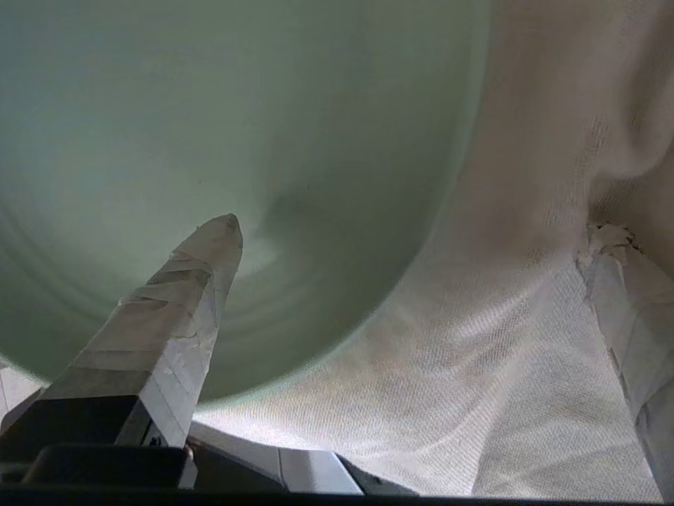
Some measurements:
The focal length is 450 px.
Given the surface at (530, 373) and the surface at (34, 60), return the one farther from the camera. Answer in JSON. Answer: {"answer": "surface at (34, 60)"}
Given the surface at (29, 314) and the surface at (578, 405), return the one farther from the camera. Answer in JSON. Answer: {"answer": "surface at (29, 314)"}
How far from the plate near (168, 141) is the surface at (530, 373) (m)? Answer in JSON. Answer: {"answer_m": 0.129}
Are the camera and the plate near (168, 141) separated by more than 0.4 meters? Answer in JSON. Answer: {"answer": false}
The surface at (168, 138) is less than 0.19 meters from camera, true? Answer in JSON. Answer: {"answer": true}
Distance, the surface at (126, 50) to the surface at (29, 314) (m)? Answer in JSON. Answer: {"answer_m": 0.088}
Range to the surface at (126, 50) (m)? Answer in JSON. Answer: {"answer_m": 0.141}
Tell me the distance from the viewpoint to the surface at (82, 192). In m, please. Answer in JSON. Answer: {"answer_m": 0.149}
